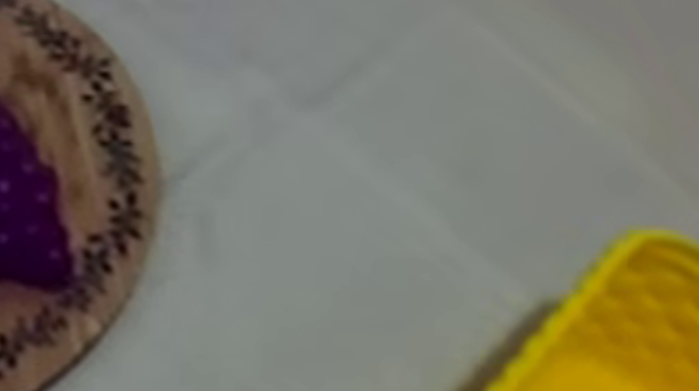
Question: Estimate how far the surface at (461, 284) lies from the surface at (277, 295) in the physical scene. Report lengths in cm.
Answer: About 11.0cm

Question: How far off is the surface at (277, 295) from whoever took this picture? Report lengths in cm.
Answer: About 45.4cm

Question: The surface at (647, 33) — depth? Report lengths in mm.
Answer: About 601mm

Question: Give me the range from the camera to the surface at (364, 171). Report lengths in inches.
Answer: About 20.6in

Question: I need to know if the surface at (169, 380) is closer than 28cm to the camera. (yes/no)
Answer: No

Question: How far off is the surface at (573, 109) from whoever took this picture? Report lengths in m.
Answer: About 0.624m

